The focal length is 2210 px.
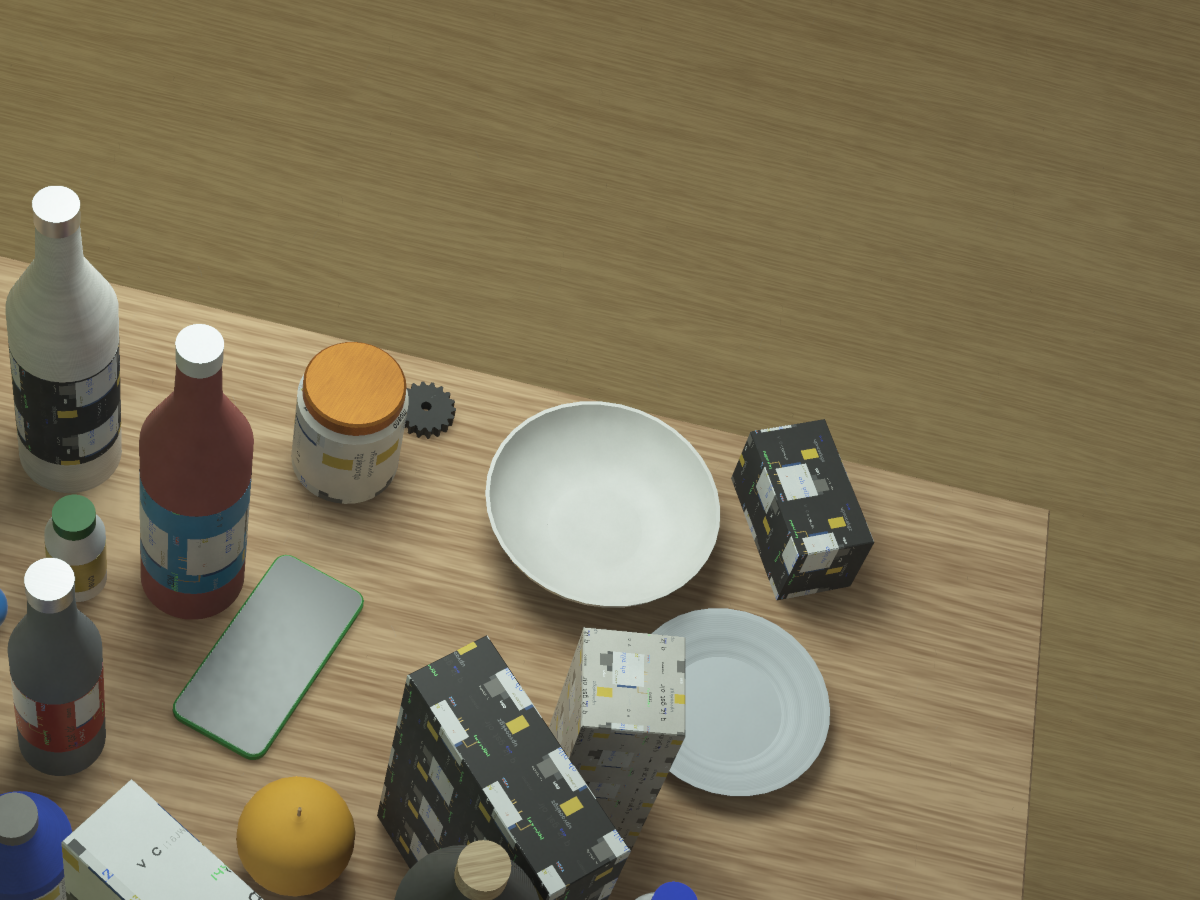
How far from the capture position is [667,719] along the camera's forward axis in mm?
1415

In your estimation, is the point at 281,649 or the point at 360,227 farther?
the point at 360,227

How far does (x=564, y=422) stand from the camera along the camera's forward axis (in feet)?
5.68

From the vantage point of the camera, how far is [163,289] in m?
2.61

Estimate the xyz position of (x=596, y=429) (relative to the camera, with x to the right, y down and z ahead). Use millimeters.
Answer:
(-3, -16, 1740)

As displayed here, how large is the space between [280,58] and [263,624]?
1376 millimetres

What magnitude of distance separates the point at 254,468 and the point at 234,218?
1.05 meters

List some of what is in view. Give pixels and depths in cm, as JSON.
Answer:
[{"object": "box", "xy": [801, 509], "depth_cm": 167.7}, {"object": "plate", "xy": [746, 703], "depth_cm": 165.7}]

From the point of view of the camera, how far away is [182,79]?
9.143 feet

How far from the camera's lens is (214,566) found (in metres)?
1.56

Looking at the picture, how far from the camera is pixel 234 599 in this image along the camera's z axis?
163.3 centimetres

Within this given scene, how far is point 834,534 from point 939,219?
128.7 centimetres

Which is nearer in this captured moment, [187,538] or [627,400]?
[187,538]

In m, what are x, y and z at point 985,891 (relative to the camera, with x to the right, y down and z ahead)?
(0.281, 0.322, 1.613)

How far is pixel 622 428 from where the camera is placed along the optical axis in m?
1.74

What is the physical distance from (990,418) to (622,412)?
3.568ft

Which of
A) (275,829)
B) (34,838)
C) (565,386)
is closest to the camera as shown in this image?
(34,838)

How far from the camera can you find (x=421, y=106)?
2830mm
